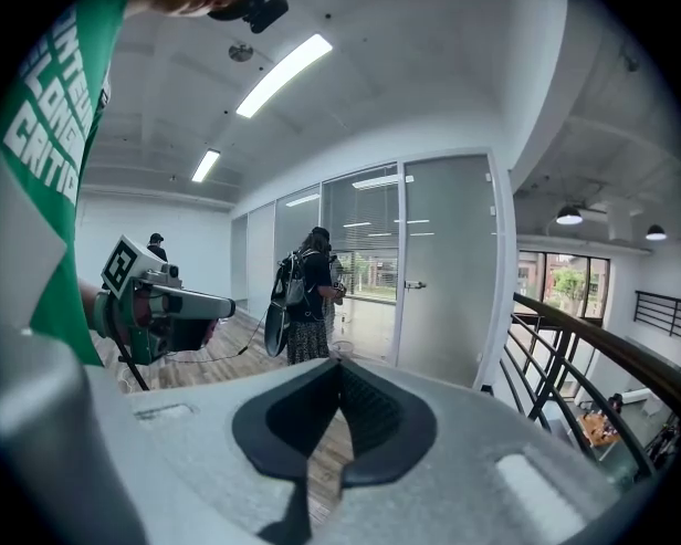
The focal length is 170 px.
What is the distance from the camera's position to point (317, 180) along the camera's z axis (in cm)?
223.0

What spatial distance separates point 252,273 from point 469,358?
3809 mm

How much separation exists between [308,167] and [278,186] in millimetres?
791

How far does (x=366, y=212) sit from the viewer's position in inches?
73.00

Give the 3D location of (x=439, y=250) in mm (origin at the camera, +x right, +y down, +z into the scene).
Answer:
(954, -215, 1470)

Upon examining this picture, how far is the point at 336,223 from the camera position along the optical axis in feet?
6.83

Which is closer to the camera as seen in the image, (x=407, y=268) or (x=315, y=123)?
(x=407, y=268)

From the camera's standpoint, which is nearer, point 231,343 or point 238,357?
point 238,357

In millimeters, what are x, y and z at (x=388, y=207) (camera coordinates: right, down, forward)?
(519, -707, 1706)

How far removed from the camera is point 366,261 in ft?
6.16

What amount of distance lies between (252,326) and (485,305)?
3.50 m

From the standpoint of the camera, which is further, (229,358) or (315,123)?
(315,123)

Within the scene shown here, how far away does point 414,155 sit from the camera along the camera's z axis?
1.49 metres

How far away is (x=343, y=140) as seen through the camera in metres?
1.97

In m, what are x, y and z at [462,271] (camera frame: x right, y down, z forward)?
(1.137, -0.013, 1.355)

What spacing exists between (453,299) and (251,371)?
7.414ft

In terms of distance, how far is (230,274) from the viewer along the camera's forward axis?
408.6 cm

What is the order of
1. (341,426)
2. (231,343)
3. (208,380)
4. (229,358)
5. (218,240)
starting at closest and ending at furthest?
1. (341,426)
2. (208,380)
3. (229,358)
4. (231,343)
5. (218,240)

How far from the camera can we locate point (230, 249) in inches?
159.37

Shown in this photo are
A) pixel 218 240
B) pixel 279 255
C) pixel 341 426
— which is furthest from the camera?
pixel 218 240

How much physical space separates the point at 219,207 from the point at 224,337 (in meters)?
3.58

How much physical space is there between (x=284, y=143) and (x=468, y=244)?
348.9cm

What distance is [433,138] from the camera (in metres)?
1.35
